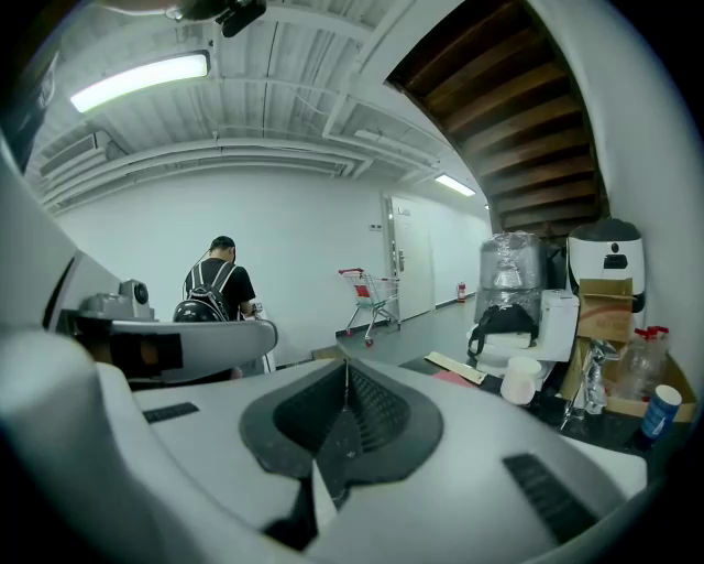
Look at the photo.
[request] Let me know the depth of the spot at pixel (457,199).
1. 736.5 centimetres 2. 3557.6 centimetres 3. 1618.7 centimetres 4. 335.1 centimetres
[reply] 4.
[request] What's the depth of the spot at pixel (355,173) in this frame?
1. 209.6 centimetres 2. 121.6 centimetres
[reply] 1.
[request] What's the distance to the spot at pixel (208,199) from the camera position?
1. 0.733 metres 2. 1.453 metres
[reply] 2.
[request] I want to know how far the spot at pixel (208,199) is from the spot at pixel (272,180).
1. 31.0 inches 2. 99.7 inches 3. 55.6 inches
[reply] 1.
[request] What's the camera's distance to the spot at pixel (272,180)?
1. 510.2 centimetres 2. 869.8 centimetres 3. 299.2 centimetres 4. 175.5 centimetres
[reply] 4.
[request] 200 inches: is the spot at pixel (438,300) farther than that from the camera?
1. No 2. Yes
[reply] 1.
